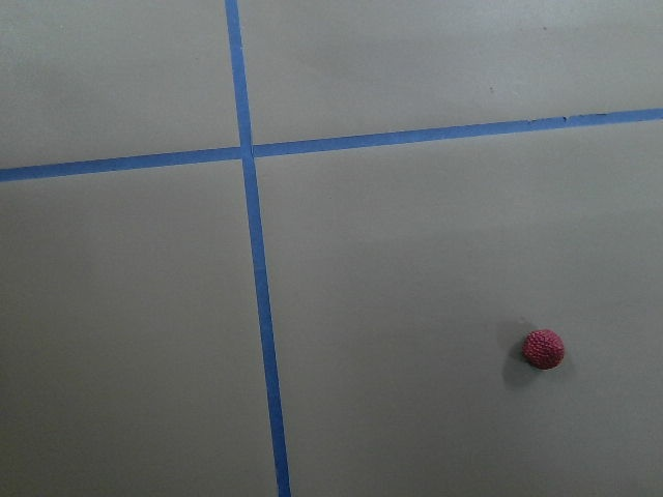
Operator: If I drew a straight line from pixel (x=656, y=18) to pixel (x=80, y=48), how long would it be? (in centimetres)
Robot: approximately 47.7 centimetres
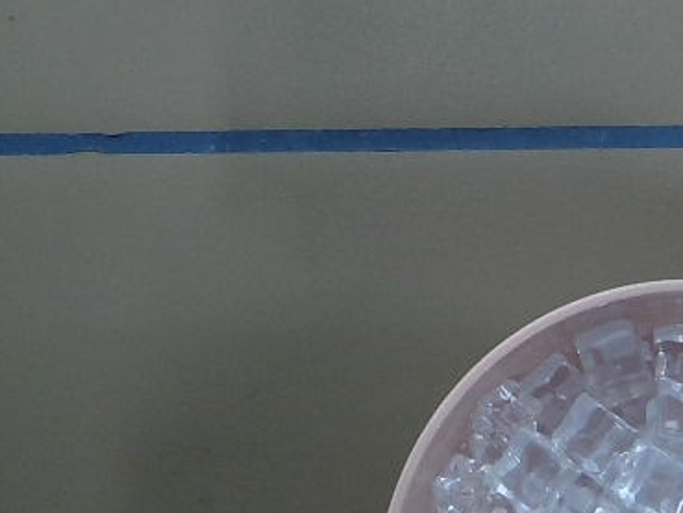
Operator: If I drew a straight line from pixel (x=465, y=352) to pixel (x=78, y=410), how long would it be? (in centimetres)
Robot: approximately 17.0 centimetres
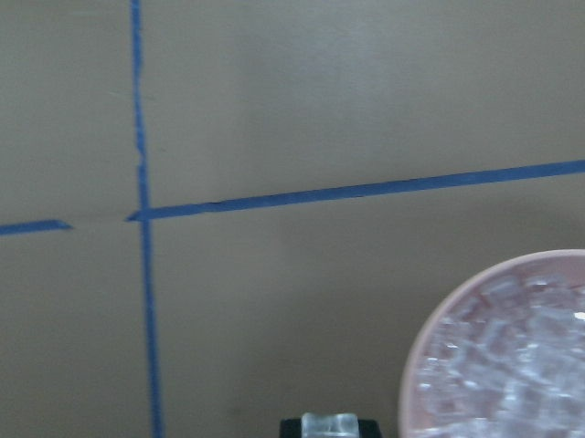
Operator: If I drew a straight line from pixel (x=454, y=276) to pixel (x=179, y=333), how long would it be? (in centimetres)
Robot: approximately 23.5 centimetres
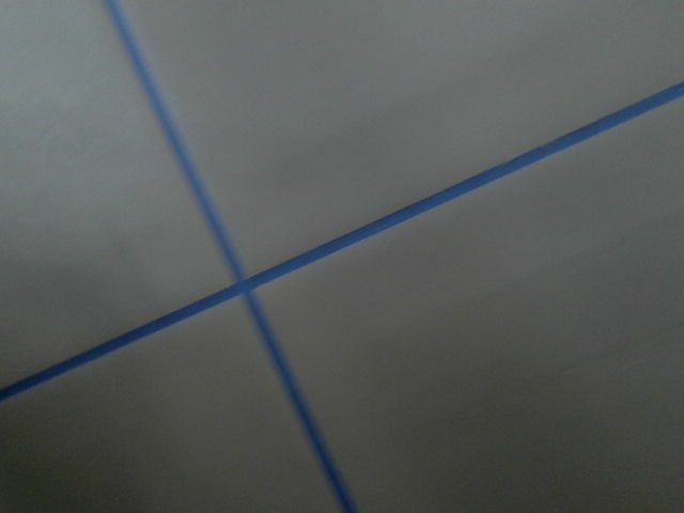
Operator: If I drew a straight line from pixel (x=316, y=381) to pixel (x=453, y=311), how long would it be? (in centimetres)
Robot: approximately 12.2 centimetres
